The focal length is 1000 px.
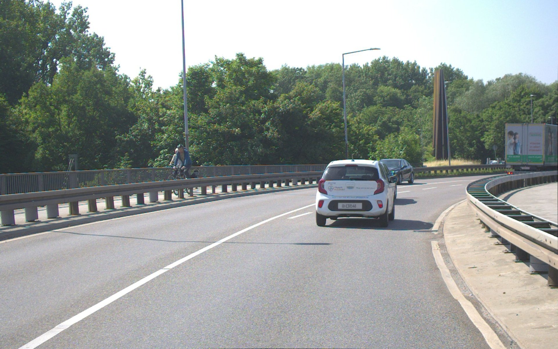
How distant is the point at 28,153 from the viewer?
76532 millimetres

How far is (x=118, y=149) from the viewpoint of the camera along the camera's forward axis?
77.7 m

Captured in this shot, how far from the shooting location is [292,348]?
7.90m

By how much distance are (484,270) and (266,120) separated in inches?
2117

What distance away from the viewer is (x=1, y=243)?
16.8 metres

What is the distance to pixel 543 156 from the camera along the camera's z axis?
62295 mm

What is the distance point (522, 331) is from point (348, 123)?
61501 mm

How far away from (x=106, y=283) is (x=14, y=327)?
314 centimetres

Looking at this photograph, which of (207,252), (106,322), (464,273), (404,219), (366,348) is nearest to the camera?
(366,348)

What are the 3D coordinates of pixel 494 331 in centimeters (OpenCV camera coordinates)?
(189, 138, 866)

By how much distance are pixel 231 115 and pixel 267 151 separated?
6112 mm

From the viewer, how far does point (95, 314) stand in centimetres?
953

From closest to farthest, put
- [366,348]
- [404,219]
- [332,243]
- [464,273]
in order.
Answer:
1. [366,348]
2. [464,273]
3. [332,243]
4. [404,219]

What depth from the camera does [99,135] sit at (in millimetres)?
78987

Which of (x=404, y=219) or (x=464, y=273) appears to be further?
(x=404, y=219)

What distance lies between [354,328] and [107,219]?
49.0 ft

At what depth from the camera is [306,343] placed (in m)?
8.07

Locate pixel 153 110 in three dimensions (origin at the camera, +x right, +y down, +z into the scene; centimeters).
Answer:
(-916, -441, 7363)

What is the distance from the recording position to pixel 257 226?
21385 millimetres

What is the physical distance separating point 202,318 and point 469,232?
10480mm

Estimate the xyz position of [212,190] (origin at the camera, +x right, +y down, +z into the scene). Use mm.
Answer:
(-2377, 718, 36357)

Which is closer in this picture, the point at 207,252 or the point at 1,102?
the point at 207,252

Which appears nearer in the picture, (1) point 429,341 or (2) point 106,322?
(1) point 429,341
